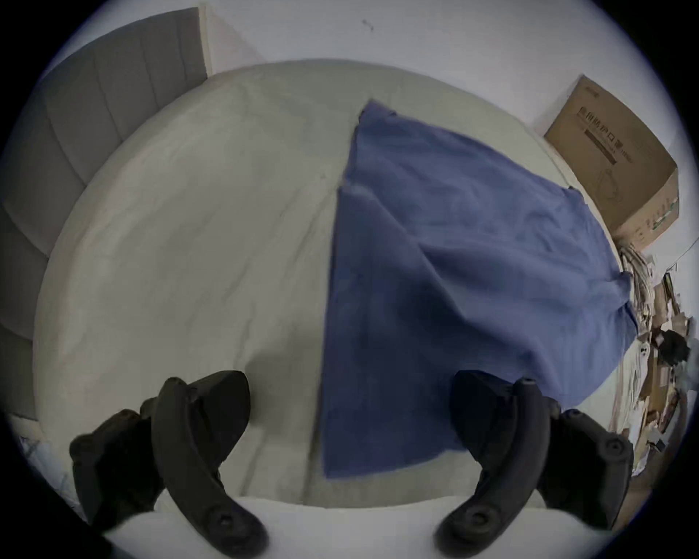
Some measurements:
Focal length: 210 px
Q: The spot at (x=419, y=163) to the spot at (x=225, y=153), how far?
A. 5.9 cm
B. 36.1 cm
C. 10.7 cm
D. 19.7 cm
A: D.
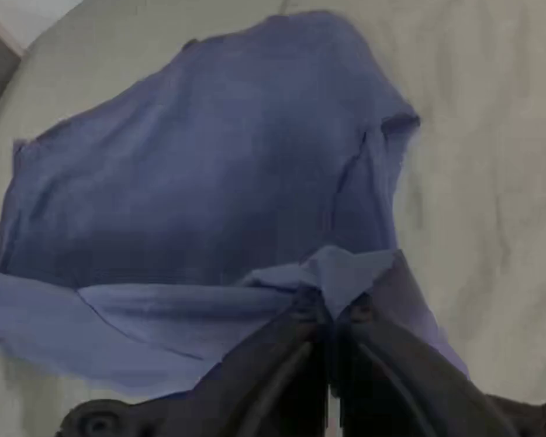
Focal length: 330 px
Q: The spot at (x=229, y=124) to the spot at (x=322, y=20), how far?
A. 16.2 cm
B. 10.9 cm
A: A.
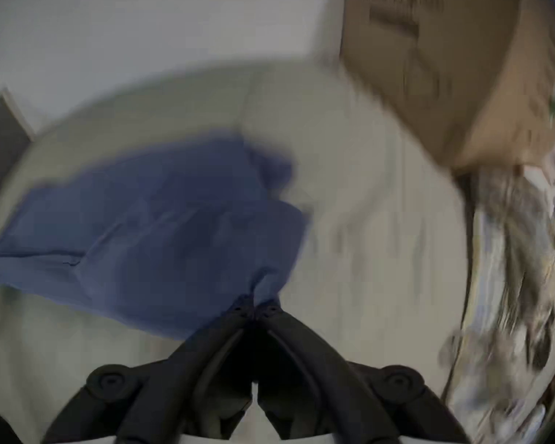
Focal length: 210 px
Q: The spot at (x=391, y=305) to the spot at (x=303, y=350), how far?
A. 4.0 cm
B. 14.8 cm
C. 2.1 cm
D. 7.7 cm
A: B.
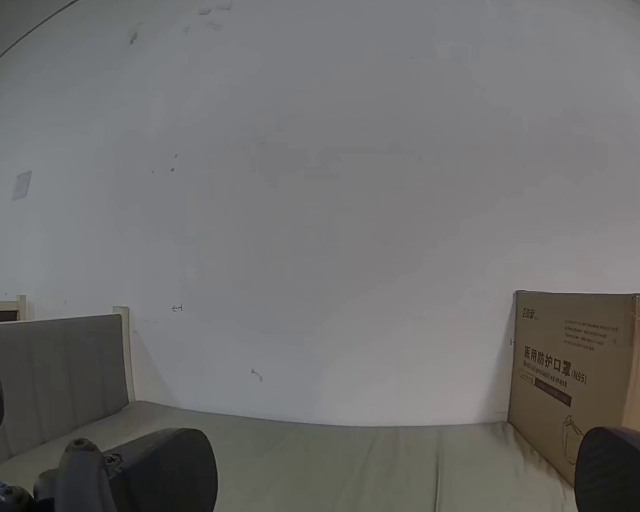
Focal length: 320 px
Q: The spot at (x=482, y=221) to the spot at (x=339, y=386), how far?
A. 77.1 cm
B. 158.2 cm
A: A.
